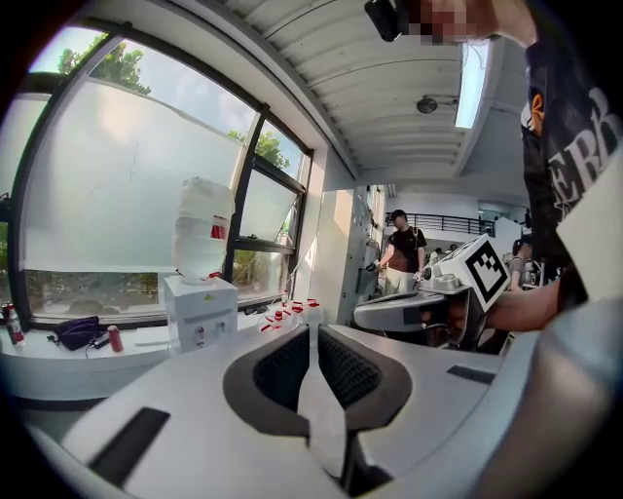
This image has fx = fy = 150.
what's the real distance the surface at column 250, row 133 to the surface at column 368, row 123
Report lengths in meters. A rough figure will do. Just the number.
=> 1.6
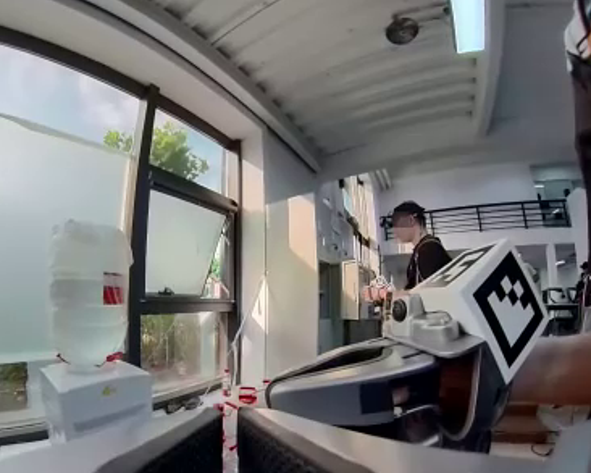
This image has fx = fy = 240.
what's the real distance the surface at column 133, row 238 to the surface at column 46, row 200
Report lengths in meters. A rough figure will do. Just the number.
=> 0.5
